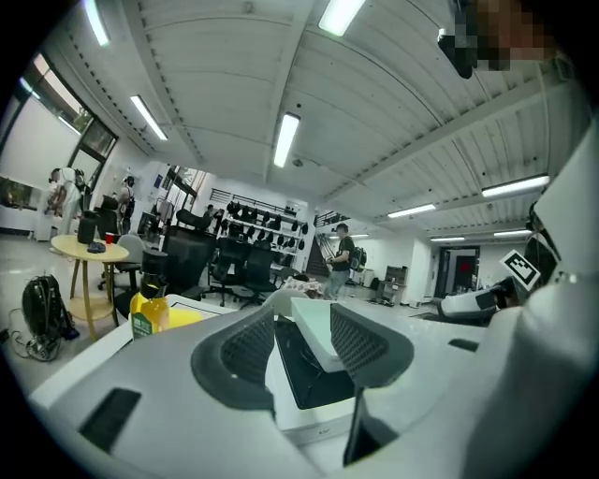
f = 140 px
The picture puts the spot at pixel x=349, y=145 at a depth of 1.94m.
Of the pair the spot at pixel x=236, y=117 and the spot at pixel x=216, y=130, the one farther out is the spot at pixel x=216, y=130.
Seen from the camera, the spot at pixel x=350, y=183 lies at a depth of 2.93m.
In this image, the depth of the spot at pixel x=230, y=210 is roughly 2.76m.
